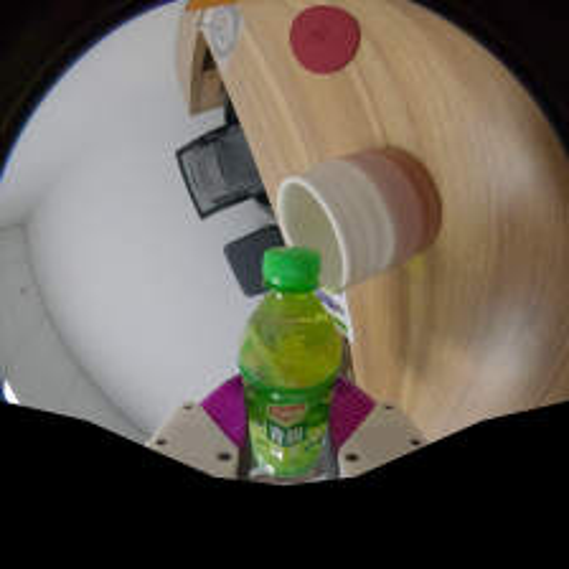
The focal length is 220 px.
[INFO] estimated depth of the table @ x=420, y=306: 6.6 inches
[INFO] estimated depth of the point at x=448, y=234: 4.4 inches
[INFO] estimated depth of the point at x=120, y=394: 55.0 inches
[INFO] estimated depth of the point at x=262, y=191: 37.1 inches
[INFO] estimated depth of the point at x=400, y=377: 9.6 inches
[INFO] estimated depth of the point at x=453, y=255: 4.5 inches
